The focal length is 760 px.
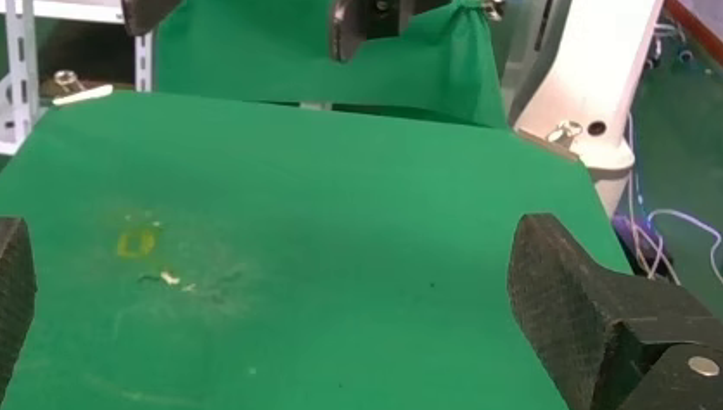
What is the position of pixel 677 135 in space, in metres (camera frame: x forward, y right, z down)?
(2.938, 1.101, -0.250)

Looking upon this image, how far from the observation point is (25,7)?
2.496ft

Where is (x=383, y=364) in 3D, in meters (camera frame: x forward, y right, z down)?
(0.564, 0.013, 0.116)

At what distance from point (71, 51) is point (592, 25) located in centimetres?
165.8

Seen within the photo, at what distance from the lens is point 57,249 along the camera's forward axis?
602 millimetres

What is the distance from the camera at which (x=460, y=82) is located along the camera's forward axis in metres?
1.356

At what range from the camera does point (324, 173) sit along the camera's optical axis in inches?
30.18

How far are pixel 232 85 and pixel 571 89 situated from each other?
88.8cm

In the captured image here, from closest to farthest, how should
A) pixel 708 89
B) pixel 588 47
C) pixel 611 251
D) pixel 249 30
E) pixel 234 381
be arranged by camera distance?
pixel 234 381, pixel 611 251, pixel 249 30, pixel 588 47, pixel 708 89

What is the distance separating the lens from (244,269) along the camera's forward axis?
2.046ft

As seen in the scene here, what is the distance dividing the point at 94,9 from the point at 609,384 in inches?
55.41

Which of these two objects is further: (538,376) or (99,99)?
(99,99)

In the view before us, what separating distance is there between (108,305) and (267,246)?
15.3 cm

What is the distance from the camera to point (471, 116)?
4.357 ft

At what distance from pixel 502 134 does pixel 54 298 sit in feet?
1.768

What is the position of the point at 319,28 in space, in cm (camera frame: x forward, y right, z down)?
(134.5, -7.9, -31.4)

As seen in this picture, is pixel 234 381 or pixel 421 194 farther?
pixel 421 194

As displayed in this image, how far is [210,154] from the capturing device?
30.00 inches

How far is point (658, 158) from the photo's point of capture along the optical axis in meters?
2.763

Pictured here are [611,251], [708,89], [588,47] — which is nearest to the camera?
[611,251]

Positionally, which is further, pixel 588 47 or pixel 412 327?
pixel 588 47

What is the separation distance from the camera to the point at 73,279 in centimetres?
57.4

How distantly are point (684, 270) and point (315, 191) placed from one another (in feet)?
5.802
